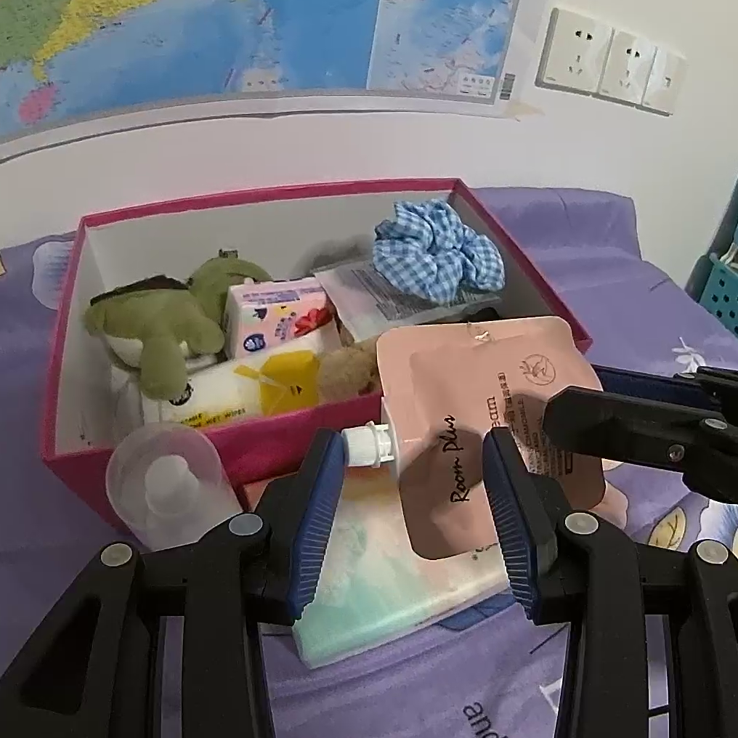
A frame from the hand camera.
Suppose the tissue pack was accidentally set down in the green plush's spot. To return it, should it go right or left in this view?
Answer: right
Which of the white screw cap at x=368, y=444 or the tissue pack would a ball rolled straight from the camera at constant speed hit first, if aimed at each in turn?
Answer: the white screw cap
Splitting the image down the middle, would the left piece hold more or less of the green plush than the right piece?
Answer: more
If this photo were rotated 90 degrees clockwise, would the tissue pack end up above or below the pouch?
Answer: above
